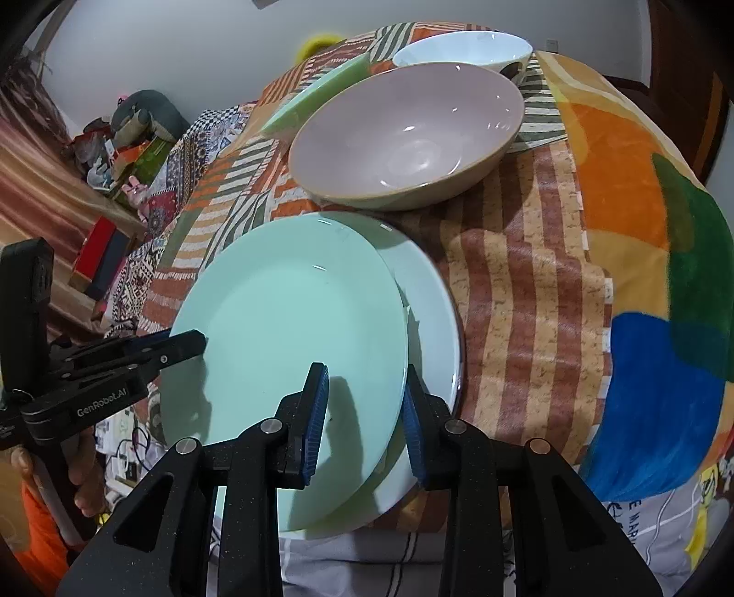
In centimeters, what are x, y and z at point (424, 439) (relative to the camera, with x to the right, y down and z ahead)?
(1.9, 4.0, 7.6)

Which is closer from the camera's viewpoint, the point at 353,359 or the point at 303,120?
the point at 353,359

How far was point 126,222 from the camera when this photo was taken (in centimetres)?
123.0

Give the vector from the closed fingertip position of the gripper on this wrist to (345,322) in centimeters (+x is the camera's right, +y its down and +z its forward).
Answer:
(-0.8, -2.8, 1.0)

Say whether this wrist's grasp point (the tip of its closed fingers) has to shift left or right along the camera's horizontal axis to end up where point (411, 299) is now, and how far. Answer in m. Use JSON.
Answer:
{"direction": "right", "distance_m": 0.023}

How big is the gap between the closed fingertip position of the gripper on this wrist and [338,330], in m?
0.029

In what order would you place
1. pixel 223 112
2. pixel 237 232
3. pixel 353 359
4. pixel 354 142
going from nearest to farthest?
pixel 353 359 < pixel 354 142 < pixel 237 232 < pixel 223 112

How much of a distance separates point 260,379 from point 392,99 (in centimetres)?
22.7

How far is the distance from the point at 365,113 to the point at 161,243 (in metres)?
0.676

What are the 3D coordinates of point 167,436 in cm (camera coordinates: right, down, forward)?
(-13.2, 9.0, 14.7)

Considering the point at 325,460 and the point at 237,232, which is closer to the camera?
the point at 325,460

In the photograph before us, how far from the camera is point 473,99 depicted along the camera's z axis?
14.5 cm

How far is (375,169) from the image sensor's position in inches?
7.68

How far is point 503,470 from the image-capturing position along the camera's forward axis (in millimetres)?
64

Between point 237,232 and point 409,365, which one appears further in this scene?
point 237,232

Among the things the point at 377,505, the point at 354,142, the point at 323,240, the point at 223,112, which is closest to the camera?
the point at 377,505

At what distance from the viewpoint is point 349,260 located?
14.6 cm

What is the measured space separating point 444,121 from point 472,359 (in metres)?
0.170

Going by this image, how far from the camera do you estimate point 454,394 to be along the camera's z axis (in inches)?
4.12

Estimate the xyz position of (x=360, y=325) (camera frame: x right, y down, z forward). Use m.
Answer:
(0.001, 0.010, 0.133)

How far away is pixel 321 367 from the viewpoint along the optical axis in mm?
116

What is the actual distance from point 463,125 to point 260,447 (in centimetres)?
21.6

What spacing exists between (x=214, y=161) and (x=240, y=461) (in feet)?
1.657

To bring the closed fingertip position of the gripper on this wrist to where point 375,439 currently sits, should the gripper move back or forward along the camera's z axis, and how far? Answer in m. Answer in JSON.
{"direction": "back", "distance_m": 0.024}

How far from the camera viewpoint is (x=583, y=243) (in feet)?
0.381

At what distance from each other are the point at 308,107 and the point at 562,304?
0.240 metres

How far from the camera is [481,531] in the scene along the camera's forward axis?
41 millimetres
